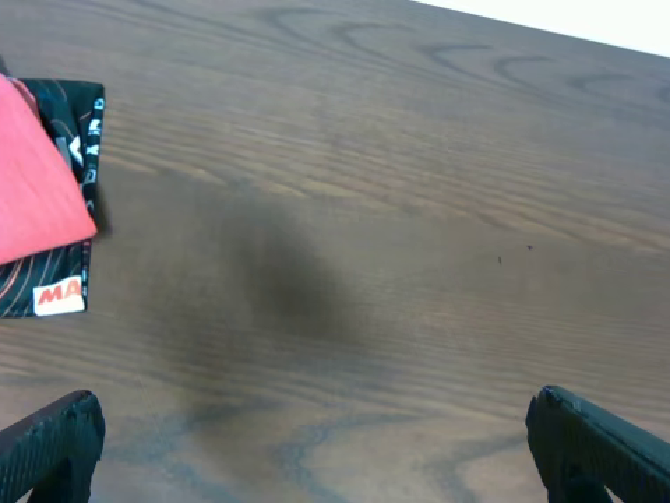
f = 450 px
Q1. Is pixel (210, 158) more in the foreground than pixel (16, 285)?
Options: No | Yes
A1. No

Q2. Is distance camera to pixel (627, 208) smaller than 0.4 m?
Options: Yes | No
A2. No

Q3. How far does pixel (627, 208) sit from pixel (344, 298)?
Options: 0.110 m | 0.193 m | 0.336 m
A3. 0.336 m

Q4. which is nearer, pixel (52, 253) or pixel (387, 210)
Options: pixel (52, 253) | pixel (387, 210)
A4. pixel (52, 253)

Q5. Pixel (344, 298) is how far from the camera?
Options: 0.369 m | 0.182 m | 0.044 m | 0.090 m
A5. 0.369 m

